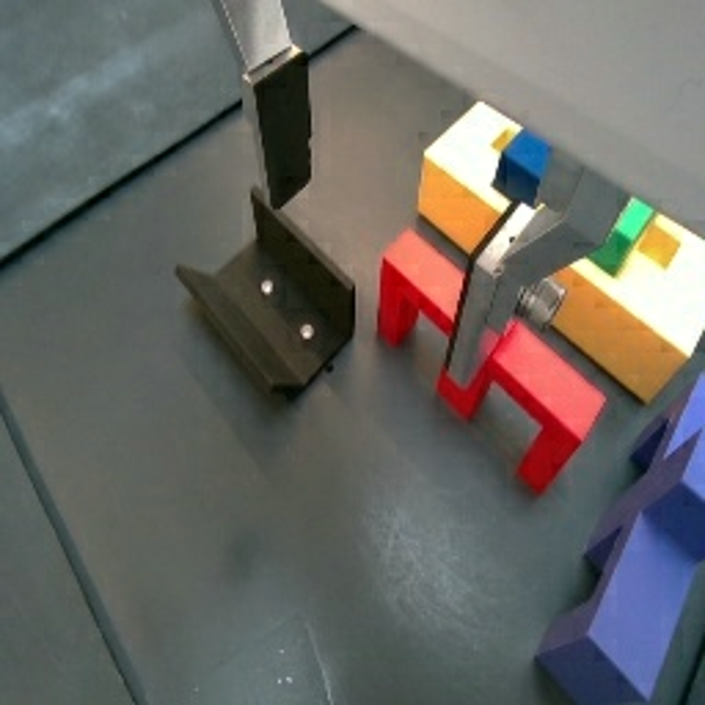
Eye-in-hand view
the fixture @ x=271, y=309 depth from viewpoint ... 36.3 centimeters
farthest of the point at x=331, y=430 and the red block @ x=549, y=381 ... The point at x=331, y=430
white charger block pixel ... Not in the image
